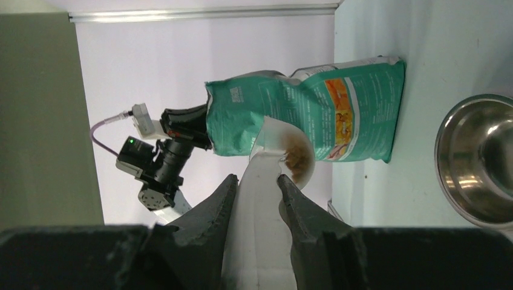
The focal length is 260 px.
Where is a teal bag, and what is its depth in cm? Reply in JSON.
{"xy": [337, 99], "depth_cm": 42.3}
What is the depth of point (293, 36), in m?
0.95
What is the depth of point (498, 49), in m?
0.29
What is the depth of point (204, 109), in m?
0.47
